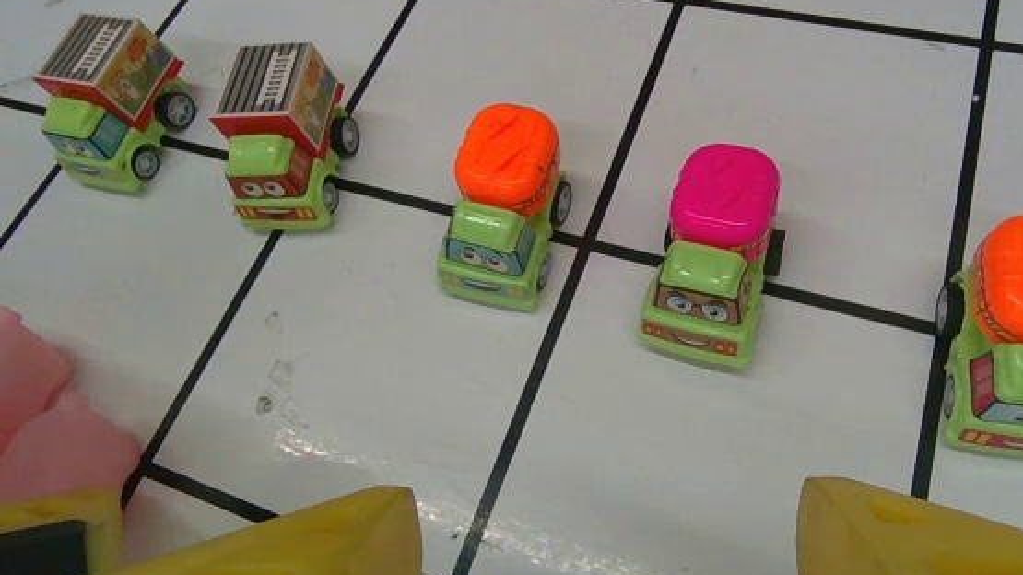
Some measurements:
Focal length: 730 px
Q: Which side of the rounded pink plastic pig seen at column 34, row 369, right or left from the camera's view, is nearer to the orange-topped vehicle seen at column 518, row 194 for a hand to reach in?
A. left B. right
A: B
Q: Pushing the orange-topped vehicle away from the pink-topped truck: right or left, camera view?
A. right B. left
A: B
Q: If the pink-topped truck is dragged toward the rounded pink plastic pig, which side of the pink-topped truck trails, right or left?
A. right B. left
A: A
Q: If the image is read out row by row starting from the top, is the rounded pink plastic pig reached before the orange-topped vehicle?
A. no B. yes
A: A
